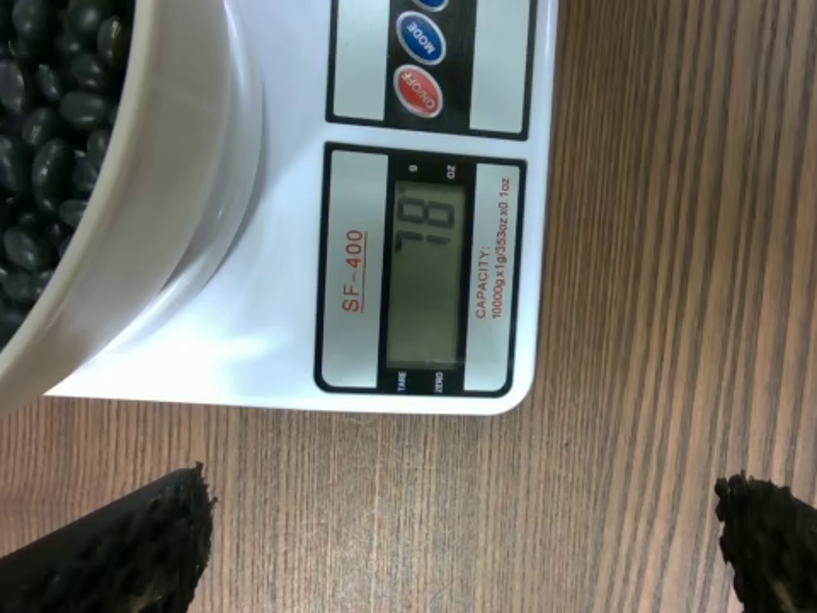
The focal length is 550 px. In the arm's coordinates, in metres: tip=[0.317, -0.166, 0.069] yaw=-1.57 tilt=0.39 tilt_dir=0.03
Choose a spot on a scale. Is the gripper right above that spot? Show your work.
Scale: pixel (363, 312)
Where the gripper would land: (480, 410)
Error right in the picture ≈ -0.033 m
Error up in the picture ≈ 0.028 m
Picture right, in the arm's axes = (cos(yaw), sin(yaw)) = (cos(-1.57), sin(-1.57)) = (0.001, -1.000)
Picture up, in the arm's axes = (-sin(yaw), cos(yaw)) = (1.000, 0.001)
Move = error right × picture right + error up × picture up = -0.033 × (0.001, -1.000) + 0.028 × (1.000, 0.001) = (0.028, 0.033) m
Target = tip + move = (0.317, -0.166) + (0.028, 0.033) = (0.345, -0.133) m
Distance to move = √(0.028² + 0.033²) = 0.043 m
Lined up (within 0.02 m)? 0.043 ≥ 0.02, so no
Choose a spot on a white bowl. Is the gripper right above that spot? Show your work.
White bowl: pixel (150, 205)
Where the gripper would land: (480, 410)
Error right in the picture ≈ -0.049 m
Error up in the picture ≈ 0.049 m
Picture right, in the arm's axes = (cos(yaw), sin(yaw)) = (cos(-1.57), sin(-1.57)) = (0.001, -1.000)
Picture up, in the arm's axes = (-sin(yaw), cos(yaw)) = (1.000, 0.001)
Move = error right × picture right + error up × picture up = -0.049 × (0.001, -1.000) + 0.049 × (1.000, 0.001) = (0.049, 0.049) m
Target = tip + move = (0.317, -0.166) + (0.049, 0.049) = (0.366, -0.117) m
Distance to move = √(0.049² + 0.049²) = 0.069 m
Lined up (within 0.02 m)? 0.069 ≥ 0.02, so no
